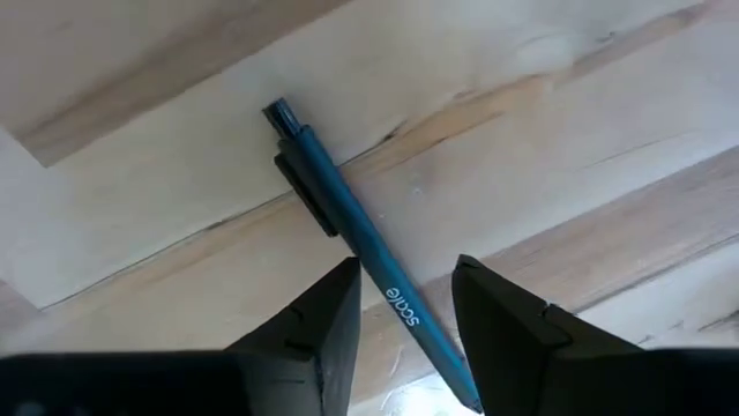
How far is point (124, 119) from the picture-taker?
0.317 ft

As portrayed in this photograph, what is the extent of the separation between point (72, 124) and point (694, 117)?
0.568ft

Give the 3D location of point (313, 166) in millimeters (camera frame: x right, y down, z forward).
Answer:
(-17, -11, 102)

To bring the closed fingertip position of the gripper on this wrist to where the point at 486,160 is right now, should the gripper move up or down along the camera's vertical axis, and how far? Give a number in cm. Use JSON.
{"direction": "up", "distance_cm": 3.3}

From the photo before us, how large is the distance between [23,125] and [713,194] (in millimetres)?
203

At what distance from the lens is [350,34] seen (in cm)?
9.3

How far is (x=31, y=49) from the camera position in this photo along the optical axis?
0.288 feet

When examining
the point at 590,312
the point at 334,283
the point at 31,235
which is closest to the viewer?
the point at 334,283

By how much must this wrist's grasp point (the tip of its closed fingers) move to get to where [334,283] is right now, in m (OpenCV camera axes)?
(-0.020, -0.002, -0.024)

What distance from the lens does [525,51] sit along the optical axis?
0.098 metres

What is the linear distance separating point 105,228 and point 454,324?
0.384 ft

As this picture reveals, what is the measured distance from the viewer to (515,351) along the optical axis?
7.0cm

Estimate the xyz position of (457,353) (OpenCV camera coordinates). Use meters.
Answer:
(0.030, 0.054, 0.140)

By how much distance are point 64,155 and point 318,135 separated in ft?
0.222

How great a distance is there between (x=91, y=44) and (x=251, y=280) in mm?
75

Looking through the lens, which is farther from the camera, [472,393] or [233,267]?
[472,393]

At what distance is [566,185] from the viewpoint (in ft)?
0.383

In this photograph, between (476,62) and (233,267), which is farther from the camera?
(233,267)

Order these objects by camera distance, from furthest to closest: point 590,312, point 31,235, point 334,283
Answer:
point 590,312, point 31,235, point 334,283

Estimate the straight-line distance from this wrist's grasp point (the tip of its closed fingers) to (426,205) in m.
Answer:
0.021

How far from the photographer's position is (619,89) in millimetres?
105

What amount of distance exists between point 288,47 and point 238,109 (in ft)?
0.067

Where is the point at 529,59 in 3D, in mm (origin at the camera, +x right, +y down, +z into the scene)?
(40, -40, 99)

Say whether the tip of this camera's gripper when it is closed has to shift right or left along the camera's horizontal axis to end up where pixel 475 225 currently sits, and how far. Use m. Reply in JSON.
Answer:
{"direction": "right", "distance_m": 0.021}

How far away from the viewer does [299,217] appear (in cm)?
11.3

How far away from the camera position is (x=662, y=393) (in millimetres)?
40

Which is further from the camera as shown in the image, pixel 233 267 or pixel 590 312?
pixel 590 312
